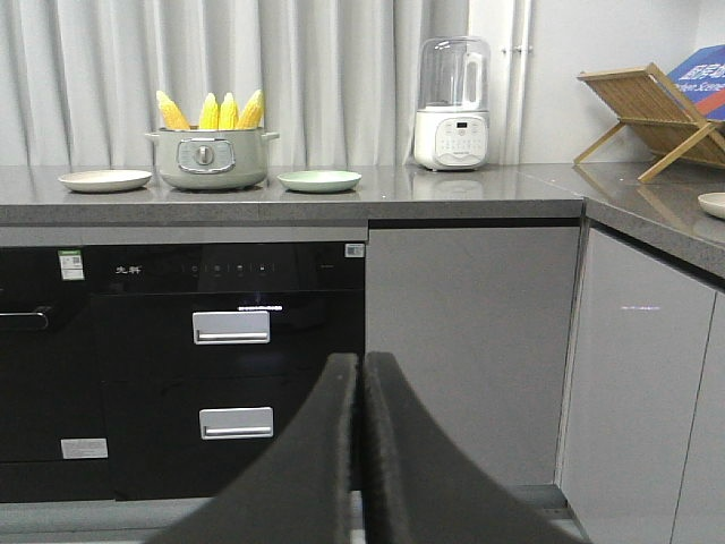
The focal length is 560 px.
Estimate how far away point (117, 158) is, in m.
1.75
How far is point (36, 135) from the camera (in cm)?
171.2
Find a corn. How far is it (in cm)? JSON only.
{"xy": [253, 112], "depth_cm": 128.2}
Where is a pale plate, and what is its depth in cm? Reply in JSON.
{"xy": [331, 178], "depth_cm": 135.9}
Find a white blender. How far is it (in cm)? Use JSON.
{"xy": [451, 116], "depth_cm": 154.8}
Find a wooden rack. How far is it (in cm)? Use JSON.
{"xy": [648, 104], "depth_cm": 145.2}
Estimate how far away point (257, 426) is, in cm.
131.0
